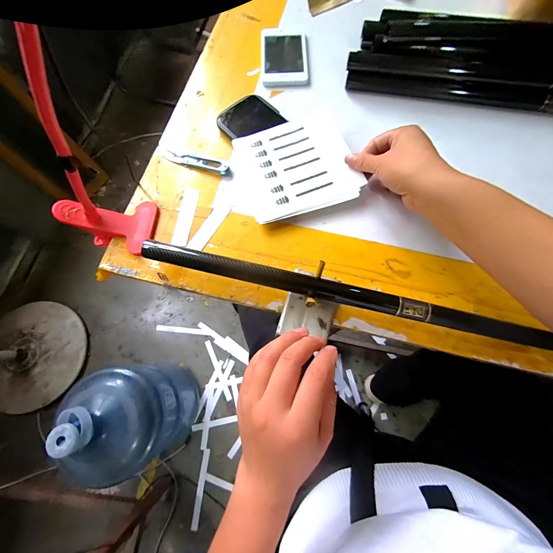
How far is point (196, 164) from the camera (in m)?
0.369
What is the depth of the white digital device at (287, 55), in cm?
42.7
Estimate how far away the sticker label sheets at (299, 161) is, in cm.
35.0
